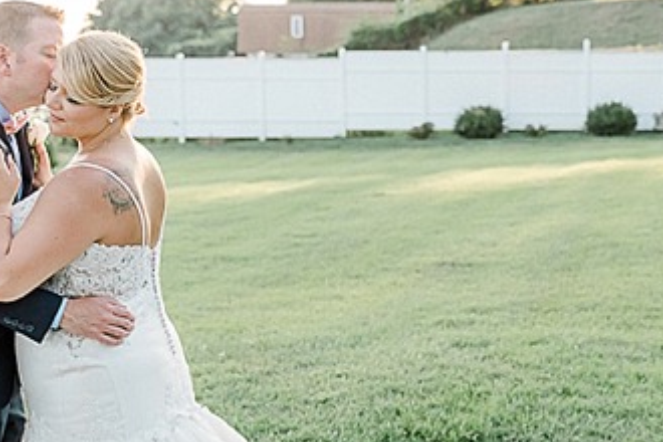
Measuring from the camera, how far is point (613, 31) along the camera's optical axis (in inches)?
1359

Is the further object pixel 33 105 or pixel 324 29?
pixel 324 29

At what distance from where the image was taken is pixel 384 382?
719cm

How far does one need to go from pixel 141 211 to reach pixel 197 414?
59 cm

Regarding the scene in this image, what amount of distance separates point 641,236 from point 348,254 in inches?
92.5

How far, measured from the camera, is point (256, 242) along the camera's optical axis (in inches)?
499

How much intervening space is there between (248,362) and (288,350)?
0.32m

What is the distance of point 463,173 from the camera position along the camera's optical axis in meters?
18.2

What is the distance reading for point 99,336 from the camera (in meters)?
3.63

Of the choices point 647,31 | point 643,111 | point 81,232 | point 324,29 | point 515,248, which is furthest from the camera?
point 324,29

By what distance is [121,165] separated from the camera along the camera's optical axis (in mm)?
3566

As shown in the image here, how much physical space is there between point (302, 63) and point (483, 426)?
23254 mm

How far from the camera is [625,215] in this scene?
41.9 feet

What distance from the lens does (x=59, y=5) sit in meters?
3.81

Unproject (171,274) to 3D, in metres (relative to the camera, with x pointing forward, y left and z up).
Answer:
(11.15, 1.20, -0.40)

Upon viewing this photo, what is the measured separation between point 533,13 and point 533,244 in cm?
2727

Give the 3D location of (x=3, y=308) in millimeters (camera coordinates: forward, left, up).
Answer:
(3583, 783, -211)

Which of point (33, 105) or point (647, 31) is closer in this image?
point (33, 105)

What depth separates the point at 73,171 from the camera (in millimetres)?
3516

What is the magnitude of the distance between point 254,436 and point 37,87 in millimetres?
3248

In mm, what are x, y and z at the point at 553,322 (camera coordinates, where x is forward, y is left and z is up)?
(8459, -1297, -593)

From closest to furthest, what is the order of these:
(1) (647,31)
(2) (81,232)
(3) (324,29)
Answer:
(2) (81,232) → (1) (647,31) → (3) (324,29)

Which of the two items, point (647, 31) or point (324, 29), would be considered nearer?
point (647, 31)
